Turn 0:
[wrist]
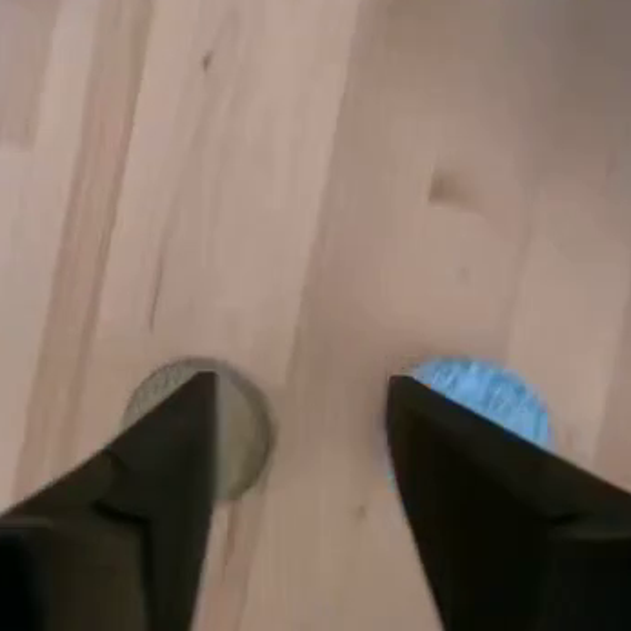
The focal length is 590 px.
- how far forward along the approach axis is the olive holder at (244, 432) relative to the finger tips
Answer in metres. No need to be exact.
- 0.14 meters more.
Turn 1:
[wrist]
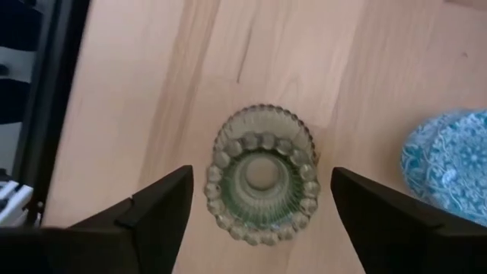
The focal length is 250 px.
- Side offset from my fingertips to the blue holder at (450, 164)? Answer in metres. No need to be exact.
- It comes to 0.09 meters to the right.
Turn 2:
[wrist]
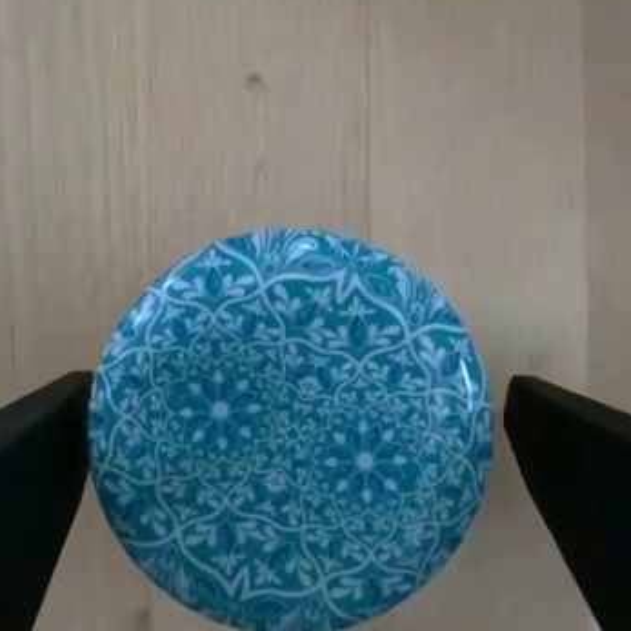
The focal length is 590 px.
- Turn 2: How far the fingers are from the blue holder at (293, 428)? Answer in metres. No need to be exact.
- It's 0.02 meters.
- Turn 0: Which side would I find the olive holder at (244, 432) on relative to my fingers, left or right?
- Left, as far as I can tell.
